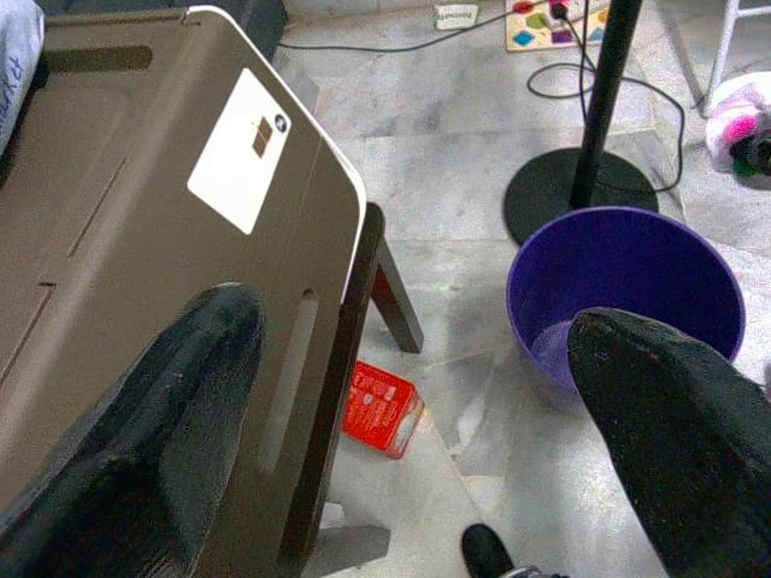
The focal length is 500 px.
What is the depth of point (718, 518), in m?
0.062
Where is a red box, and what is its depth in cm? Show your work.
Pixel: (383, 410)
Edge pixels: (365, 442), (394, 375)
Apparent span = √((394 − 365)² + (442 − 375)²) = 73 px
Actual span ≈ 10.9 cm
Depth = focal length × actual span / apparent span = 500 × 10.9 / 73 = 74.7 cm
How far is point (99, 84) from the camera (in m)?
0.306
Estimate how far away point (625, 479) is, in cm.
8.4
